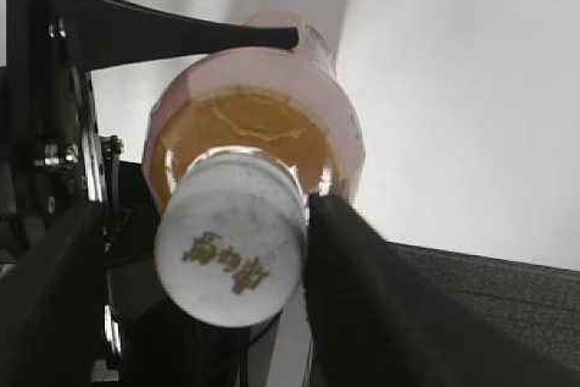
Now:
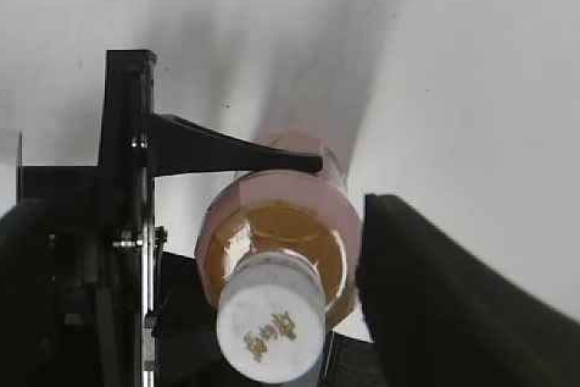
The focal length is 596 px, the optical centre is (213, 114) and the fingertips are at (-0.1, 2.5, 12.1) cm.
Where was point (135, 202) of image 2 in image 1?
[60, 107]
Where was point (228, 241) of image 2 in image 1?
[175, 143]
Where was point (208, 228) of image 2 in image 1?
[153, 131]
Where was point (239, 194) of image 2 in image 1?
[188, 85]
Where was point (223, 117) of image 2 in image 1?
[187, 3]
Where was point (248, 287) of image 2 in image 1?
[197, 200]
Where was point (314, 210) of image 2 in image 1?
[288, 94]
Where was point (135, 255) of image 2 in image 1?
[69, 173]
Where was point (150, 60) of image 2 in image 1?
out of view
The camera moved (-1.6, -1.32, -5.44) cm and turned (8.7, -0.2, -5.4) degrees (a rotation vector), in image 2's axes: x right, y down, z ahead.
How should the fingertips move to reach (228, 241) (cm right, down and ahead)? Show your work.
Match in image 1: (175, 143)
Lens distortion: small
Without the rotation = (175, 143) rotated by (-8.7, 0.2, 5.4) degrees = (169, 231)
Parallax in x = 169 − 228 = -59 px
Pixels from centre = 169 − 213 = -44 px
Depth = (focal length × move right − pixels from centre × move ahead) / parallax = (596 × (-1.6) − (-44) × (-5.44)) / (-59) = (-953.6 − 239.36) / (-59) = -1192.96 / (-59) = 20.2 cm
Right of the camera = (x − centre x) × depth / focal length = (228 − 213) × 20.2 / 596 = 0.5 cm
Down from the camera = (y − centre y) × depth / focal length = (241 − 114) × 20.2 / 596 = 4.3 cm
From the fingertips = (right, down, depth) − fingertips = (0.5, 4.3, 20.2) − (-0.1, 2.5, 12.1) = (0.6, 1.8, 8.1) cm
Would closing now pinch that exact spot? no
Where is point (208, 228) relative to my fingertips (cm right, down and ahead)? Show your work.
Match in image 1: (153, 131)
Lens distortion: small
Without the rotation = (153, 131) rotated by (-8.7, 0.2, 5.4) degrees = (149, 217)
Parallax in x = 149 − 208 = -59 px
Pixels from centre = 149 − 213 = -64 px
Depth = (focal length × move right − pixels from centre × move ahead) / parallax = (596 × (-1.6) − (-64) × (-5.44)) / (-59) = (-953.6 − 348.16) / (-59) = -1301.76 / (-59) = 22.1 cm
Right of the camera = (x − centre x) × depth / focal length = (208 − 213) × 22.1 / 596 = -0.2 cm
Down from the camera = (y − centre y) × depth / focal length = (228 − 114) × 22.1 / 596 = 4.2 cm
From the fingertips = (right, down, depth) − fingertips = (-0.2, 4.2, 22.1) − (-0.1, 2.5, 12.1) = (-0.1, 1.7, 10.0) cm
Would closing now pinch that exact spot? no
